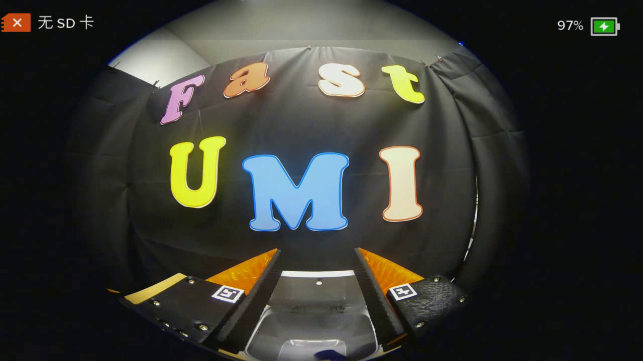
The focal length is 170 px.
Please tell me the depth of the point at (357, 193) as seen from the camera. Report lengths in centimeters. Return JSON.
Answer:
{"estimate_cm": 47.9}
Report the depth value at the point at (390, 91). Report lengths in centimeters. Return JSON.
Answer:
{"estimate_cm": 48.5}
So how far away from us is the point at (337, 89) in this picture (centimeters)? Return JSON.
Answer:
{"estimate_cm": 48.1}
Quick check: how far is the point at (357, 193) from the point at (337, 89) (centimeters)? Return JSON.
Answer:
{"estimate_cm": 42.3}
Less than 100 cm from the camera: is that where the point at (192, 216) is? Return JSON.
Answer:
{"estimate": true}
